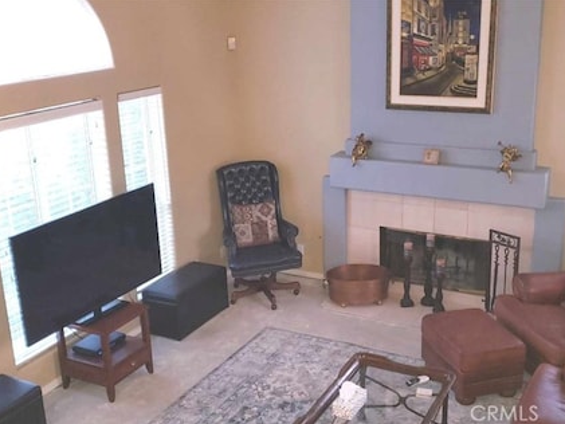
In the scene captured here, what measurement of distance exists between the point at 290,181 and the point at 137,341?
2.25 metres

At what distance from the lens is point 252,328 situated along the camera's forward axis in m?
5.67

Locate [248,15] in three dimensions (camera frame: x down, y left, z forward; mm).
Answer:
(-1784, 304, 6205)

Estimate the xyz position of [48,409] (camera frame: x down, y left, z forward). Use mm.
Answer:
(1331, 1570, 4609)

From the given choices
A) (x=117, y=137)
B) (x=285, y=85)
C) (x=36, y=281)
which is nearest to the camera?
(x=36, y=281)

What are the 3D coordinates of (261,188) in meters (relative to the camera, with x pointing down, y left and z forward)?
(-0.22, 0.20, 6.37)

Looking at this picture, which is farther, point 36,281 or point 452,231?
point 452,231

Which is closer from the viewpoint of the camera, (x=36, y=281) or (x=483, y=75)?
(x=36, y=281)

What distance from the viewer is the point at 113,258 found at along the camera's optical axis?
4.93m

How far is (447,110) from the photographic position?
5.50 meters

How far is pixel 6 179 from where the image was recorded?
172 inches

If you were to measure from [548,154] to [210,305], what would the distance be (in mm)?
2995

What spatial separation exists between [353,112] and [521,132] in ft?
4.59

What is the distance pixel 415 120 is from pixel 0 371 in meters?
3.65

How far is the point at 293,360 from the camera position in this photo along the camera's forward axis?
202 inches

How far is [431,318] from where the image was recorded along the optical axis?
4.74m

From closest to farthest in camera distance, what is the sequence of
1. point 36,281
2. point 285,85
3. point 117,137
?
point 36,281 → point 117,137 → point 285,85

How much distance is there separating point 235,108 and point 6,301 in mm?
2911

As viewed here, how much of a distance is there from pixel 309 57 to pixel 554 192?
93.1 inches

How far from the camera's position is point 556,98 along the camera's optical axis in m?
5.17

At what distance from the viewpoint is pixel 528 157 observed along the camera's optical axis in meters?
5.28

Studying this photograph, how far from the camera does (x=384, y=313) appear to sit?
231 inches
